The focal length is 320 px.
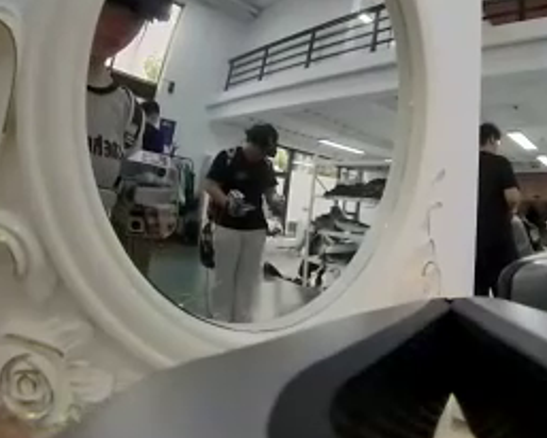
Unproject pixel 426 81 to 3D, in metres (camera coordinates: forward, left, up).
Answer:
(0.454, -0.239, 0.226)

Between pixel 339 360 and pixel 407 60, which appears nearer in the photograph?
pixel 339 360

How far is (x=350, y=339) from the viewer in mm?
85

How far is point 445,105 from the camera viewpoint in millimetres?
524

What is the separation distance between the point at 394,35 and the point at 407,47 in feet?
0.104

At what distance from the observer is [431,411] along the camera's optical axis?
97 mm

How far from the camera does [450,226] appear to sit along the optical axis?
55.2 centimetres

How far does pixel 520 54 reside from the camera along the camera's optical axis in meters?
1.979

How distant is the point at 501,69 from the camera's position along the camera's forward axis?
211.9 centimetres

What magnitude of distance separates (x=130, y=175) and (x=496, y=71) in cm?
304.5

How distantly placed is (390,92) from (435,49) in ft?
0.452

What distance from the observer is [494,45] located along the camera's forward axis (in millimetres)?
2142

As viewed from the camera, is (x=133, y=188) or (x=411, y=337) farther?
(x=133, y=188)

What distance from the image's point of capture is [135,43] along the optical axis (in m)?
0.271

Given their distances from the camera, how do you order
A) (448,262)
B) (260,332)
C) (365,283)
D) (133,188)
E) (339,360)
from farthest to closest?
(448,262) → (365,283) → (260,332) → (133,188) → (339,360)

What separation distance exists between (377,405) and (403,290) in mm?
411

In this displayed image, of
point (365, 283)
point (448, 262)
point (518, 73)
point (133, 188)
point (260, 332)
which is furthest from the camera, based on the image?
point (518, 73)

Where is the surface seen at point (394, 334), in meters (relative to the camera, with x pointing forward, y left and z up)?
(0.086, -0.031, -0.034)

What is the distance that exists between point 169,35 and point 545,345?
1.133ft

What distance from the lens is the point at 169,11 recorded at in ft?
0.922

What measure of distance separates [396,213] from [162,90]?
342mm

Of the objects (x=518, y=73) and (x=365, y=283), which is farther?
(x=518, y=73)

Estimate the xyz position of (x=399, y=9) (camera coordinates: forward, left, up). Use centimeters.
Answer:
(43.0, -18.0, 34.6)
